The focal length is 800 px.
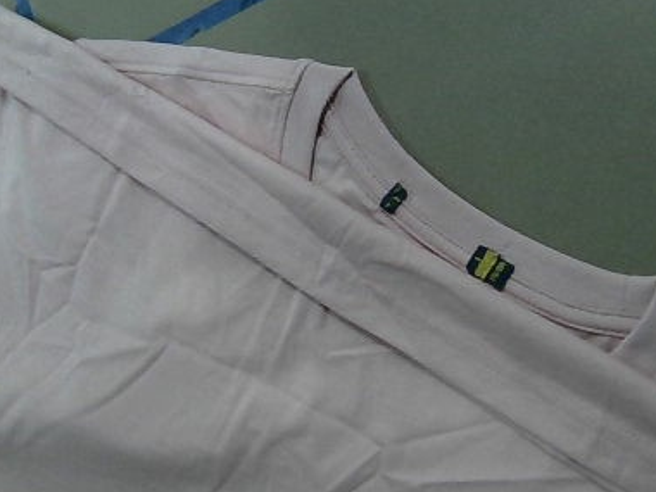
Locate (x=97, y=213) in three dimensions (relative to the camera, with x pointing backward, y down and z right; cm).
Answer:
(-40.4, -1.6, -11.5)

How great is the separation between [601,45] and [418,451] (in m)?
0.177

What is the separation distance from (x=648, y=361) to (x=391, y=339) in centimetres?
10.1

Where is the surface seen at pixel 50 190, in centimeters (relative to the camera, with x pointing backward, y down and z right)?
(-41.8, -2.9, -14.3)

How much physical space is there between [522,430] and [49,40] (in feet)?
1.002

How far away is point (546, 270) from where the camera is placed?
307 millimetres

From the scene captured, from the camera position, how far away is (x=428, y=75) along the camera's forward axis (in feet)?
1.088

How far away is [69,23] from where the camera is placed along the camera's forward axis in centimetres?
41.5

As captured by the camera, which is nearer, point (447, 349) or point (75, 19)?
point (447, 349)

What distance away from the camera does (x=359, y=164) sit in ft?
1.121

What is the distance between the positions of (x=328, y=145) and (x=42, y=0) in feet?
0.617

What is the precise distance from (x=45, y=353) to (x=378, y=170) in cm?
20.4

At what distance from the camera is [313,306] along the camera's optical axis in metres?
0.352

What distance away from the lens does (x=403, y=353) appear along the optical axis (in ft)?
1.085

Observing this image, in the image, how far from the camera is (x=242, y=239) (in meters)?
0.365

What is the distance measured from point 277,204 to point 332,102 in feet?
0.167

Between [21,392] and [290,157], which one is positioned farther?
[21,392]

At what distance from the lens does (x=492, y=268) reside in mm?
314

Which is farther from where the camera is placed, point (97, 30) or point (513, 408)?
point (97, 30)

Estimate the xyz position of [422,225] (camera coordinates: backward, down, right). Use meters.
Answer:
(-0.329, -0.009, 0.039)

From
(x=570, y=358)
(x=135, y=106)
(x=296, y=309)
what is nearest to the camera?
(x=570, y=358)

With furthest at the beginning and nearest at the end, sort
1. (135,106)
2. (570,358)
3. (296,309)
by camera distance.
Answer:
(135,106) > (296,309) > (570,358)

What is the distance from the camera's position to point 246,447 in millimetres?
360
